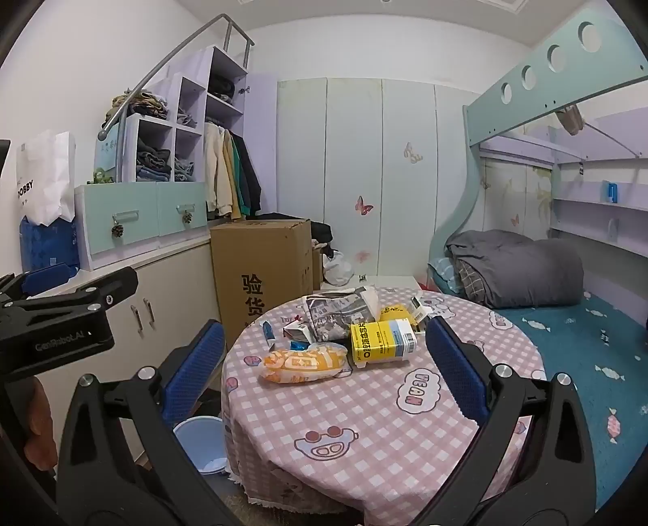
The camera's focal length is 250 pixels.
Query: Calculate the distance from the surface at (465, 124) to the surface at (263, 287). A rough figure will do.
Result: about 1.7 m
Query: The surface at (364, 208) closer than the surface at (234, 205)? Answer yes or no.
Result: no
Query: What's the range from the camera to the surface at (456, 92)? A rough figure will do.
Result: about 1.4 m
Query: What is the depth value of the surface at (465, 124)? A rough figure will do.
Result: about 1.4 m
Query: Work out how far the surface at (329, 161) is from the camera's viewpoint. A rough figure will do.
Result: about 1.6 m
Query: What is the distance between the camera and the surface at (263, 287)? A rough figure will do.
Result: about 1.1 m
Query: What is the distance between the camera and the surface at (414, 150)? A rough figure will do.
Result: about 1.5 m
